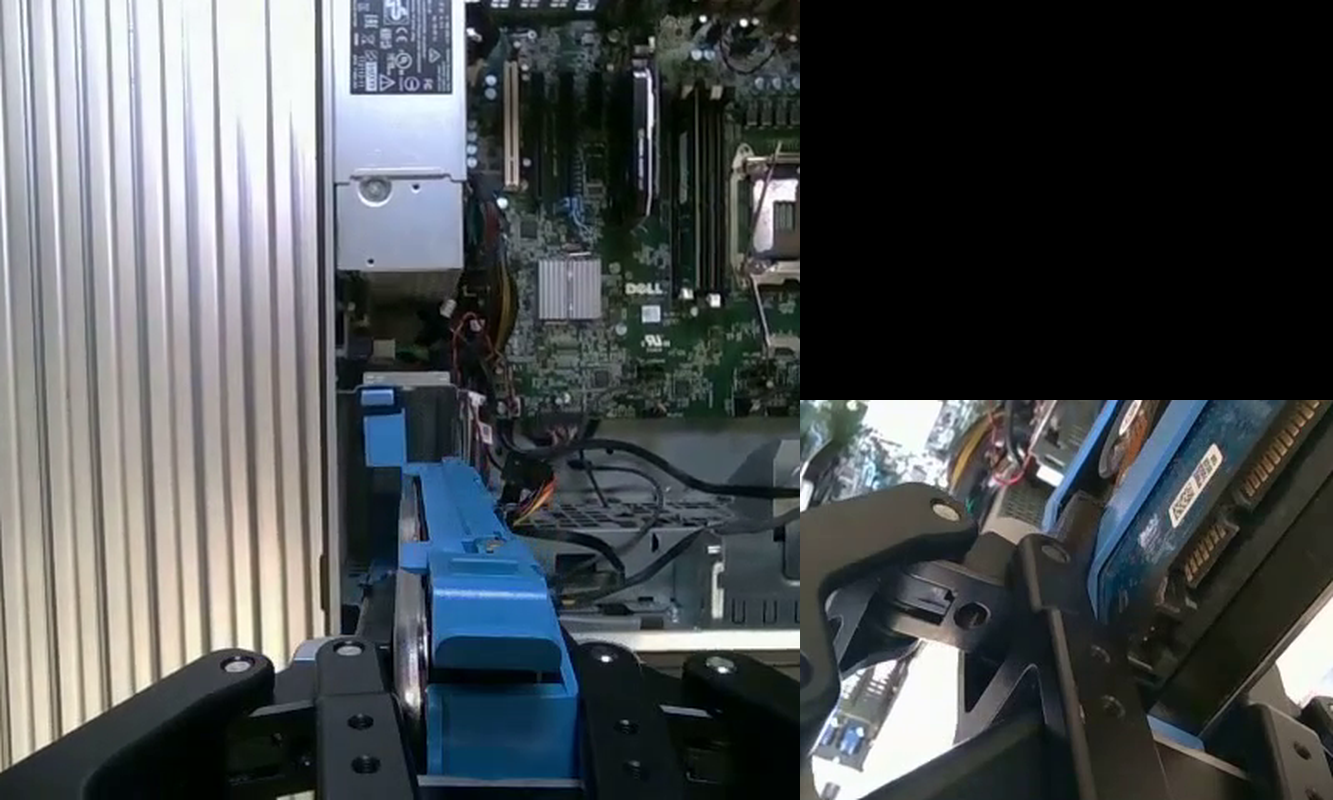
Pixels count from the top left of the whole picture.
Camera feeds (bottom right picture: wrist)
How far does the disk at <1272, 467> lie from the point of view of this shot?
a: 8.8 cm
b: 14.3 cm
a
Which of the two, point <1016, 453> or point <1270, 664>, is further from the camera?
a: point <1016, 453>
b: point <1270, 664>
a
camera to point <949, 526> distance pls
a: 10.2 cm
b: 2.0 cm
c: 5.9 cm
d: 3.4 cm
a
